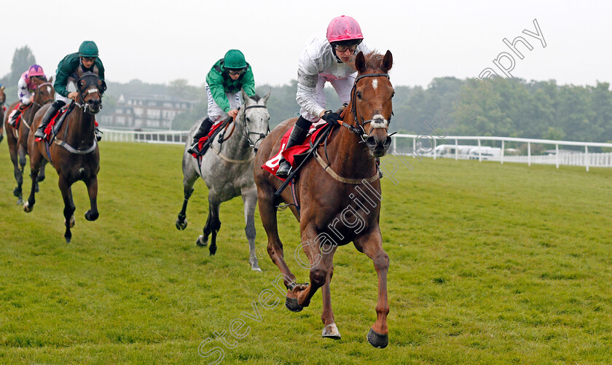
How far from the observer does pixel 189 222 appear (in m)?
11.8

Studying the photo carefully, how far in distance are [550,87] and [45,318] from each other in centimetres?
5288

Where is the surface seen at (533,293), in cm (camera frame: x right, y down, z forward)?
(285, 139, 718)

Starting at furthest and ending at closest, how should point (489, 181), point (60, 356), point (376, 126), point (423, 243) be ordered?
point (489, 181)
point (423, 243)
point (60, 356)
point (376, 126)

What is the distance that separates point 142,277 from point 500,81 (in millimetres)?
34798

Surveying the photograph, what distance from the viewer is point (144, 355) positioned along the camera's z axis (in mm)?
5156

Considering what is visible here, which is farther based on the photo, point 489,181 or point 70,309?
point 489,181

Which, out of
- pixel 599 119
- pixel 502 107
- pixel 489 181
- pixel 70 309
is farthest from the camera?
pixel 599 119

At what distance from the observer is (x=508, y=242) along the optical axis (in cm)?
991

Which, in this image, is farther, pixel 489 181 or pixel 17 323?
pixel 489 181

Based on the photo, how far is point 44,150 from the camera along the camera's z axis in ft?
31.4

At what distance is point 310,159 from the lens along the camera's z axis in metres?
5.21

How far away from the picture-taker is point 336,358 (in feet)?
17.0

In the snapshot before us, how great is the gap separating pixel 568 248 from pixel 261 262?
508 centimetres

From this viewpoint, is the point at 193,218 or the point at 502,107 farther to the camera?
the point at 502,107

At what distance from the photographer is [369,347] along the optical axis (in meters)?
5.51

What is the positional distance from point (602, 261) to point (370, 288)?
389 cm

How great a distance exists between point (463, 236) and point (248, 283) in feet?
15.1

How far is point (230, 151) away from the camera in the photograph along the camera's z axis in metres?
8.25

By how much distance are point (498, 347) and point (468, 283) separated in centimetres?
211

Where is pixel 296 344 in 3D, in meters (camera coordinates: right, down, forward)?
(-0.09, 1.57, 5.55)

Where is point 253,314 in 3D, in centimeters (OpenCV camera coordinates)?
(-59, 147, 641)

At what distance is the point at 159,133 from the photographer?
41.6 metres
